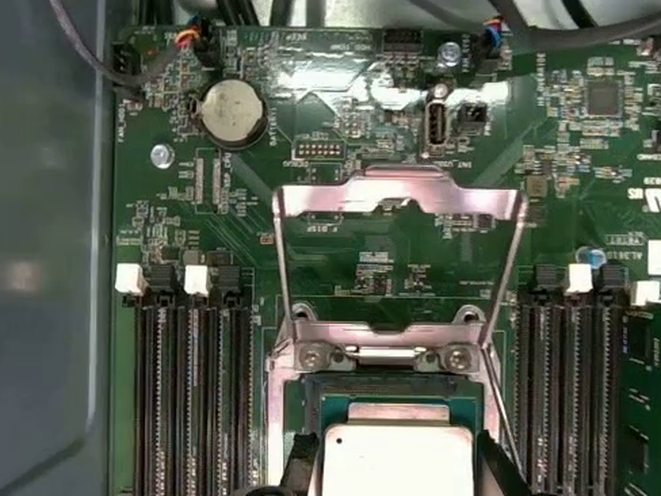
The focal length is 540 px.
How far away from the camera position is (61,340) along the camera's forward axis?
0.514 ft

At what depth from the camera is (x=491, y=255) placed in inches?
6.87

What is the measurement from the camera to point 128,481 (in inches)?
6.94

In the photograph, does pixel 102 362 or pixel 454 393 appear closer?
pixel 454 393

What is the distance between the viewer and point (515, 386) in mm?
170

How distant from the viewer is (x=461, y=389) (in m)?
0.152

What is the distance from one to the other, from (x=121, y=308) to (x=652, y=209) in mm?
178

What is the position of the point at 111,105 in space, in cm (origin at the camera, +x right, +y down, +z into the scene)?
(-7.2, -4.7, 18.3)

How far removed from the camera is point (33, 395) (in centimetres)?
14.3

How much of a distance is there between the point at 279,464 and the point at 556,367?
95 mm

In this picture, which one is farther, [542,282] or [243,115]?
[243,115]

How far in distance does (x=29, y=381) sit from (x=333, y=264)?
0.091 meters

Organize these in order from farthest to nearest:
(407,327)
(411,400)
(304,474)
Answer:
(407,327) > (411,400) > (304,474)

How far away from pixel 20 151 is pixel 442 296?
0.126 metres

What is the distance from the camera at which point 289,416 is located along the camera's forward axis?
0.174 metres

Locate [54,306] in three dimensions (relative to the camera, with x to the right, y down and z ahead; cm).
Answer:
(-7.6, 1.6, 15.3)

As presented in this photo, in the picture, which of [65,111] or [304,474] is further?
[65,111]

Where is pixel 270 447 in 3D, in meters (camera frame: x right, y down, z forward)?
(-0.019, 0.065, 0.174)

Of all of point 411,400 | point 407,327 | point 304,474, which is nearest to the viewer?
point 304,474

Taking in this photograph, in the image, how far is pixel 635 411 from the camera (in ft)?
0.509

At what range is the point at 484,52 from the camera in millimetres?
167

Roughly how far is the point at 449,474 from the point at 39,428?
110 millimetres

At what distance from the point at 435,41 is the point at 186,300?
11.7 cm
